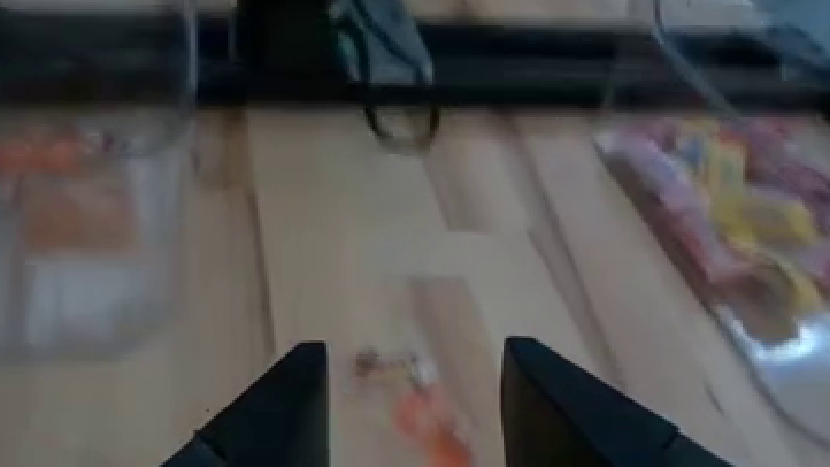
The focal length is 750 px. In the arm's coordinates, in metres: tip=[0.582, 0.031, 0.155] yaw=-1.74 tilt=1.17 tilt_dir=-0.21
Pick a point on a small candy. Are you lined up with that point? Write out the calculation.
Small candy: pixel (424, 426)
Where the gripper would land if lowered straight down: below the picture
Offset right in the picture ≈ 0.042 m
Offset up in the picture ≈ 0.094 m
Picture right, in the arm's axes = (cos(yaw), sin(yaw)) = (cos(-1.74), sin(-1.74)) = (-0.168, -0.986)
Picture up, in the arm's axes = (-sin(yaw), cos(yaw)) = (0.986, -0.168)
Move = offset right · picture right + offset up · picture up = 0.042 · (-0.168, -0.986) + 0.094 · (0.986, -0.168) = (0.086, -0.057) m
Goal = tip + move = (0.582, 0.031) + (0.086, -0.057) = (0.668, -0.026) m
Distance to move = √(0.086² + (-0.057)²) = 0.103 m
Lined up (within 0.02 m)? 0.103 ≥ 0.02, so no
